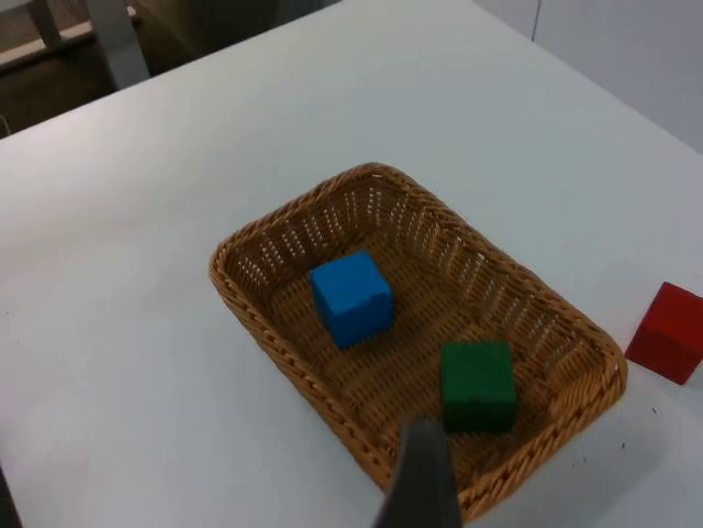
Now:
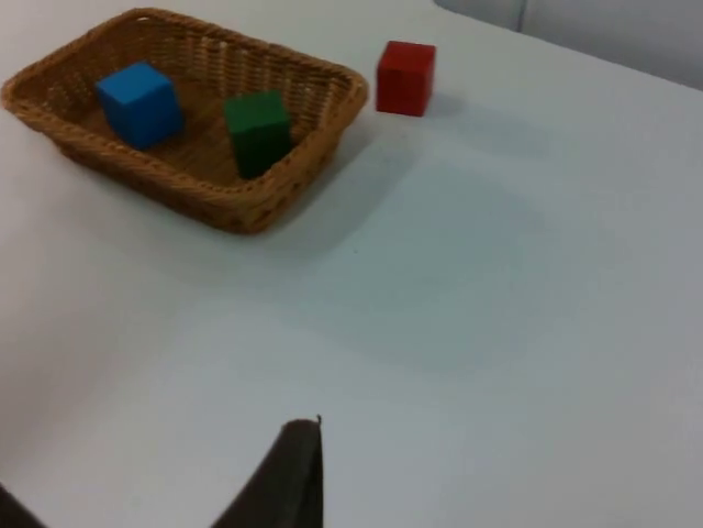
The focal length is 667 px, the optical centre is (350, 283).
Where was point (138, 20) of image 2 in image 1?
[372, 177]
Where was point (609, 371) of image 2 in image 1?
out of view
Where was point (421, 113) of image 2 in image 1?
[682, 381]
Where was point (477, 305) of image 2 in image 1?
out of view
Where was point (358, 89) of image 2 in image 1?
[614, 375]
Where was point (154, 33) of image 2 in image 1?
[386, 195]
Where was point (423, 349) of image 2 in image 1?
out of view
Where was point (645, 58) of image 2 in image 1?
out of view
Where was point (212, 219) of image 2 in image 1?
hidden
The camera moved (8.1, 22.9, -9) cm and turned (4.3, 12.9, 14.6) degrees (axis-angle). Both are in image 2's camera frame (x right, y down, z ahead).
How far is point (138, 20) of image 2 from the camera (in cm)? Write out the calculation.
Same point in image 1: (372, 177)
Lens distortion: small
Without the rotation = (372, 177) rotated by (-4.3, -12.9, -14.6) degrees = (201, 243)
Shift in y = 243 - 20 = 223 px
Pixels from centre = 243 - 283 = -40 px
Depth = (focal length * move down - pixels from centre * move ahead) / shift = (667 * 22.9 - (-40) * (-9)) / 223 = (15274.3 - 360) / 223 = 14914.3 / 223 = 66.9 cm
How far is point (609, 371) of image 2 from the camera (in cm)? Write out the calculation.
Same point in image 1: out of view, so can't triangulate
Depth by eye: about 46.0 cm
